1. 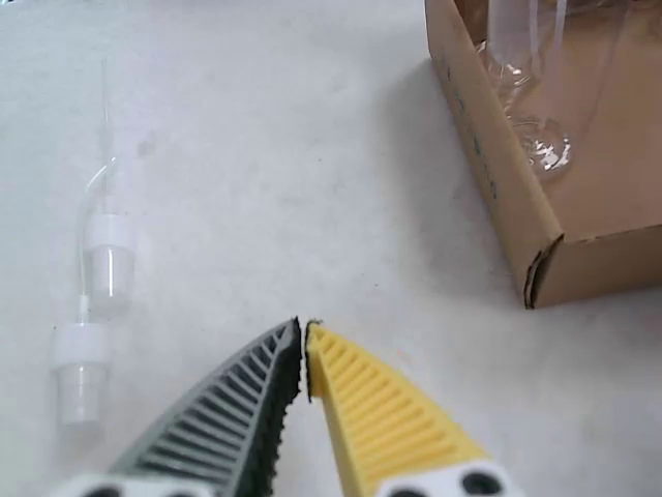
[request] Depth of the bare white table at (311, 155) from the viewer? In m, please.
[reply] 0.280 meters.
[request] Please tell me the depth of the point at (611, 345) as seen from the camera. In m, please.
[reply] 0.206 meters.
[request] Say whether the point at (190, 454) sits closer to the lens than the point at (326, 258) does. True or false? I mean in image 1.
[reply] True.
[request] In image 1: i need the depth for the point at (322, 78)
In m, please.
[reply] 0.310 meters.
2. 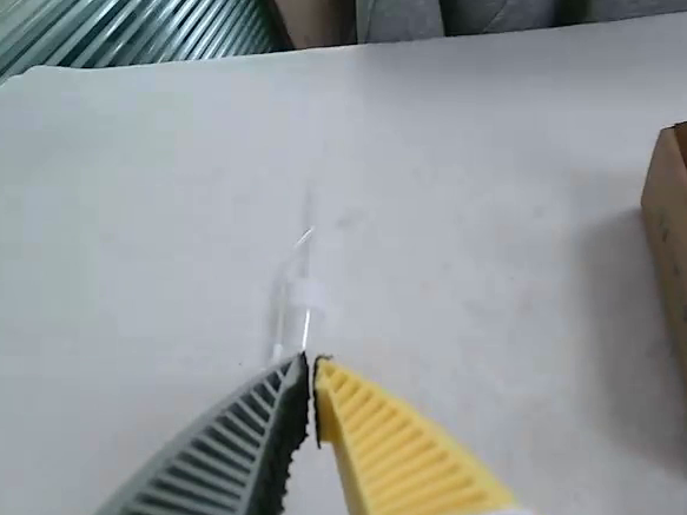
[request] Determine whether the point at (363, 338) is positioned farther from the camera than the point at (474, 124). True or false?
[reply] False.
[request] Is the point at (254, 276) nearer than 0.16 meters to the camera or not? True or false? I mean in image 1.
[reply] False.
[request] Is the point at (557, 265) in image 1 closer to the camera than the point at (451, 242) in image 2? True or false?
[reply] True.
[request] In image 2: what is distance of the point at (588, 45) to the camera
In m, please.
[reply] 0.408 meters.
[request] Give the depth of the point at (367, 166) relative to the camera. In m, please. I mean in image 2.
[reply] 0.380 meters.
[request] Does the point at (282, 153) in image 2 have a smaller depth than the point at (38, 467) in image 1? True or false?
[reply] False.
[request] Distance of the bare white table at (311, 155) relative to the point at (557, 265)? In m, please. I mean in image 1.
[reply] 0.151 meters.
